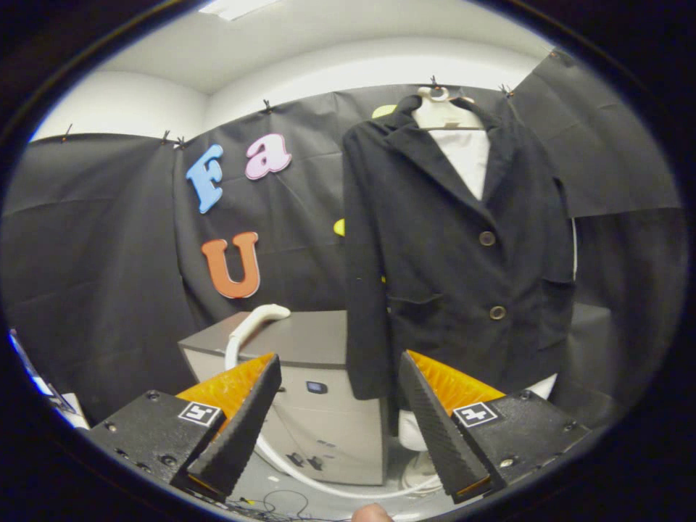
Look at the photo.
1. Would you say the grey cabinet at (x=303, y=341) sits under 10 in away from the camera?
No.
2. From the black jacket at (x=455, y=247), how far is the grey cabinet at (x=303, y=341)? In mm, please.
368 mm.
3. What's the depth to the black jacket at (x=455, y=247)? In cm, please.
31.9 cm.
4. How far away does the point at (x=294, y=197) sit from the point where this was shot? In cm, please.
82.9 cm.
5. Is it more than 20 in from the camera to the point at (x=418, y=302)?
No.
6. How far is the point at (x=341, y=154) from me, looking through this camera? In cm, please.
79.1 cm.
